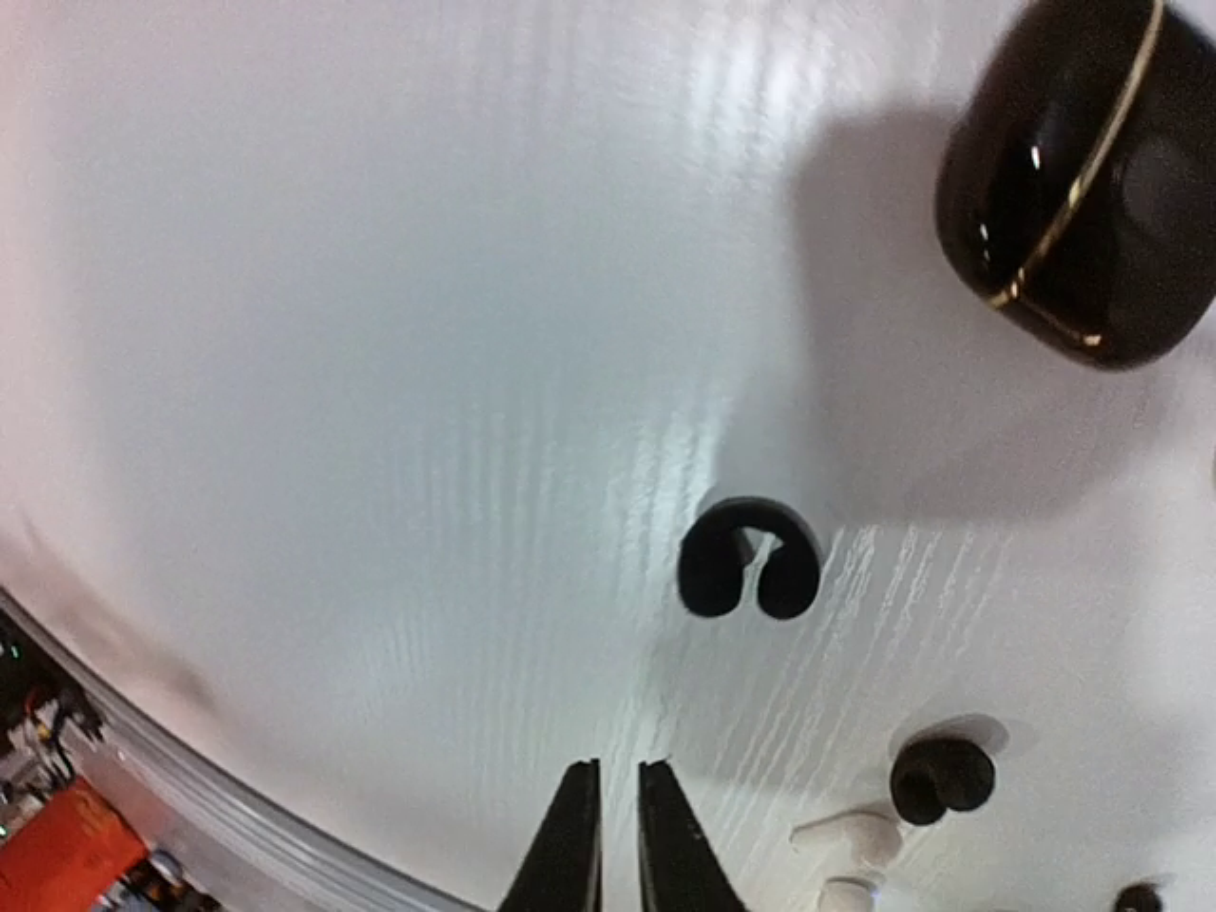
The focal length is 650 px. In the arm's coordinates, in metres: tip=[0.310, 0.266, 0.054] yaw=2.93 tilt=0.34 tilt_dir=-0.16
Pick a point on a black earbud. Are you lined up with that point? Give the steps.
Black earbud: at (715, 550)
Going straight down, the gripper lands at: (690, 610)
Gap right in the picture ≈ 0.004 m
Gap up in the picture ≈ 0.018 m
Picture right, in the arm's axes = (cos(yaw), sin(yaw)) = (cos(2.93), sin(2.93)) = (-0.978, 0.210)
Picture up, in the arm's axes = (-sin(yaw), cos(yaw)) = (-0.210, -0.978)
Move = gap right × picture right + gap up × picture up = 0.004 × (-0.978, 0.210) + 0.018 × (-0.210, -0.978) = (-0.008, -0.017) m
Goal = tip + move = (0.310, 0.266) + (-0.008, -0.017) = (0.302, 0.249) m
Length of the move = √((-0.008)² + (-0.017)²) = 0.019 m
Lined up (within 0.02 m)? 0.019 < 0.02, so yes
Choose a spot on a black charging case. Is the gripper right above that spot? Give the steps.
Black charging case: at (1078, 170)
Going straight down, the gripper lands at: (690, 610)
Gap right in the picture ≈ 0.052 m
Gap up in the picture ≈ 0.092 m
Picture right, in the arm's axes = (cos(yaw), sin(yaw)) = (cos(2.93), sin(2.93)) = (-0.978, 0.210)
Picture up, in the arm's axes = (-sin(yaw), cos(yaw)) = (-0.210, -0.978)
Move = gap right × picture right + gap up × picture up = 0.052 × (-0.978, 0.210) + 0.092 × (-0.210, -0.978) = (-0.070, -0.079) m
Goal = tip + move = (0.310, 0.266) + (-0.070, -0.079) = (0.240, 0.187) m
Length of the move = √((-0.070)² + (-0.079)²) = 0.106 m
Lined up (within 0.02 m)? 0.106 ≥ 0.02, so no
